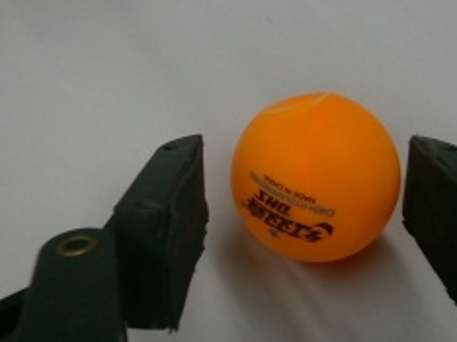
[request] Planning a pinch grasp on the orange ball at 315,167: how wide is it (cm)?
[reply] Somewhere near 3.3 centimeters.
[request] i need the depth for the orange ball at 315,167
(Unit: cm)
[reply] Its depth is about 7.5 centimeters.
